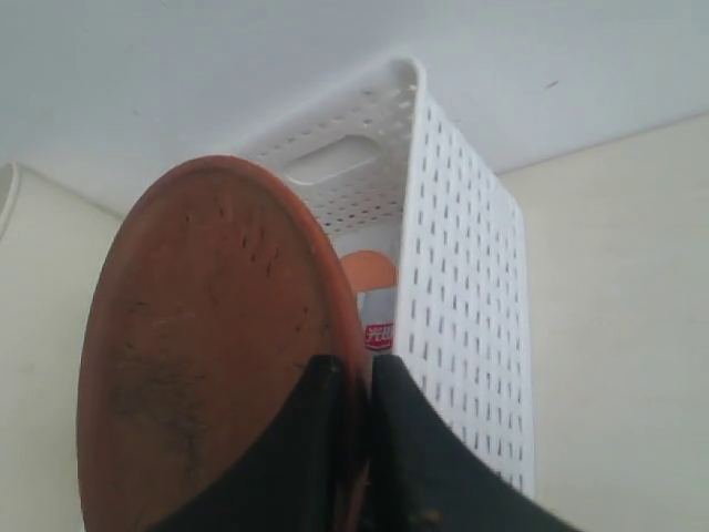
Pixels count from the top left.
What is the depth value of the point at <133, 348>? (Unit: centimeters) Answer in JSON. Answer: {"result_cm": 14.3}
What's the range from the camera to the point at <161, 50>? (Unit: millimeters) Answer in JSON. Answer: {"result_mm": 209}
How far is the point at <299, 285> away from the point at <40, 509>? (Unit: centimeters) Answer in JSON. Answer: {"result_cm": 20.8}
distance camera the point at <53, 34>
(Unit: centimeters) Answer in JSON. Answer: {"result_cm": 20.8}
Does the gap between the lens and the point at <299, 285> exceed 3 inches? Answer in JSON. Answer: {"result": true}
